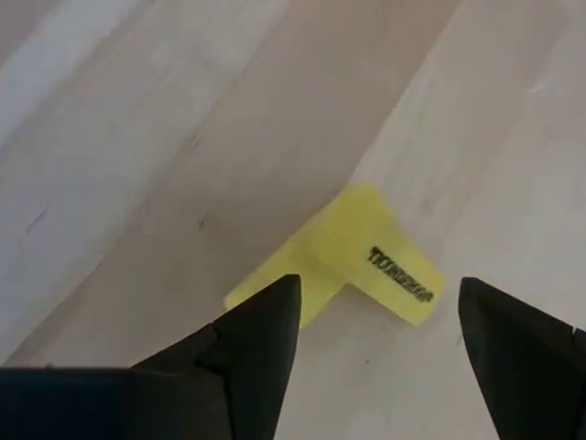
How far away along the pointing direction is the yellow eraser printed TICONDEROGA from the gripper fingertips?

1 cm

